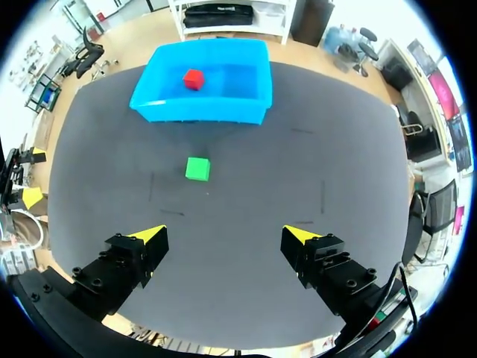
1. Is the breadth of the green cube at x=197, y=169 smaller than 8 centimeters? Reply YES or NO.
YES.
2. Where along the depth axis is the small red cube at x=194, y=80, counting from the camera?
It's 25.1 centimeters away.
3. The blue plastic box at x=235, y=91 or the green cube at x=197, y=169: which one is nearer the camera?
I'd say the green cube.
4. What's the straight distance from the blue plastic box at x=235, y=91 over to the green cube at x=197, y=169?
17.1 centimeters or so.
